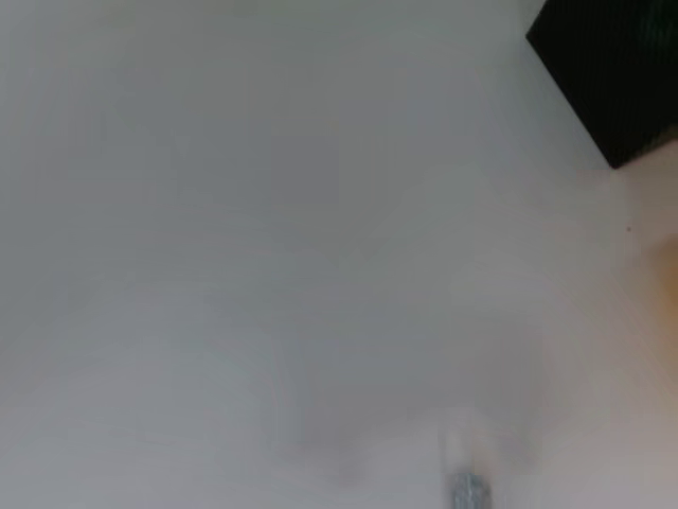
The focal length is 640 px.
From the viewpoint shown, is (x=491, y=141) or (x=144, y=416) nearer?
(x=144, y=416)

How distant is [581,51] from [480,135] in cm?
4.8

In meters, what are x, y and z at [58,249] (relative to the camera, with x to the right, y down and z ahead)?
(-0.106, -0.002, 0.240)

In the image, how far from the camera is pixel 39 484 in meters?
0.219

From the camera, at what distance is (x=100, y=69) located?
259 mm

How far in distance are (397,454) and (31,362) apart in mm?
134

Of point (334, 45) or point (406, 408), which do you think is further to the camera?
point (334, 45)

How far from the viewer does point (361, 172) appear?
256 mm

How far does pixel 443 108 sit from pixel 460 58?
0.081 feet

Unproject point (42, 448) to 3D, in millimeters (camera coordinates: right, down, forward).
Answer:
(-104, 66, 222)

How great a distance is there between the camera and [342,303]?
0.242m

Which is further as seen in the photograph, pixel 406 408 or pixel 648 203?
pixel 648 203

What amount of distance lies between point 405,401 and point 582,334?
2.87 inches

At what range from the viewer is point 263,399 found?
0.231 meters

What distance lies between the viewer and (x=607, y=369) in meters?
0.243

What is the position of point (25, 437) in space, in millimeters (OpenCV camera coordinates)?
(-110, 62, 222)

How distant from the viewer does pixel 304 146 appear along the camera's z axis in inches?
10.13

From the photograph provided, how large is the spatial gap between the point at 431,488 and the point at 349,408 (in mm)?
40

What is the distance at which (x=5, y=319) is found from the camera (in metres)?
0.232

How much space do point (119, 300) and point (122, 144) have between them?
0.203 ft

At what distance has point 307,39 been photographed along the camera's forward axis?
0.270 metres
